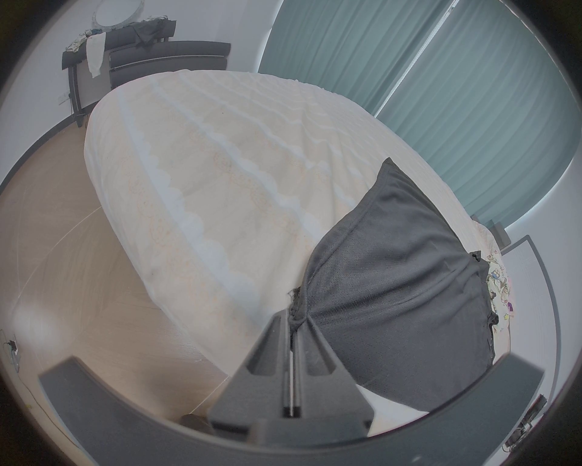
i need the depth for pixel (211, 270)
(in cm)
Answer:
Estimated at 9.2 centimeters.
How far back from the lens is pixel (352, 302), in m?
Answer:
Estimated at 0.104 meters.
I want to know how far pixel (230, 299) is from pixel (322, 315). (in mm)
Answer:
My estimate is 59 millimeters.
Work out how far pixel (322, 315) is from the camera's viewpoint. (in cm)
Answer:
Looks like 9.5 centimeters.
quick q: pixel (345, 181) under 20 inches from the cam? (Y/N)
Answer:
Y.
